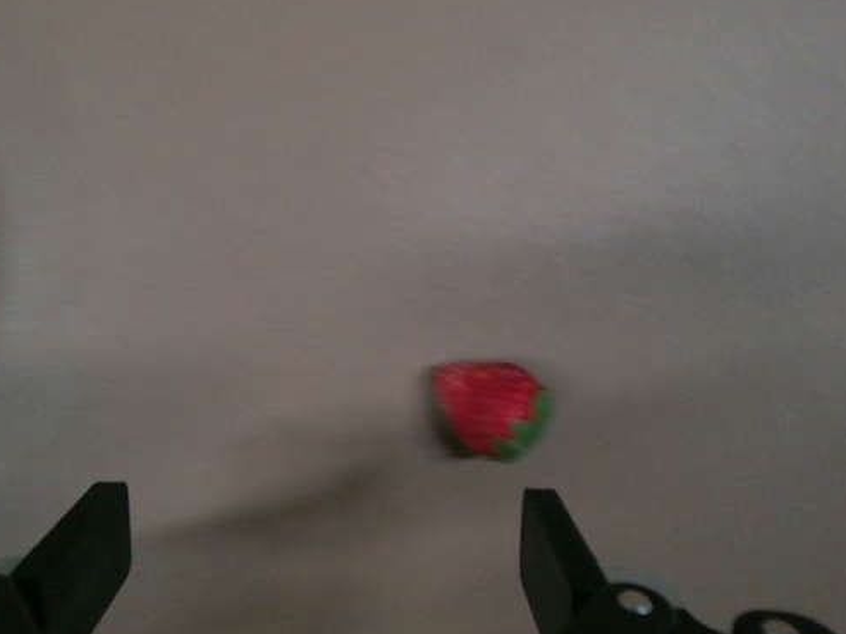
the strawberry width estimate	0.033 metres.
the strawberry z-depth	0.206 metres.
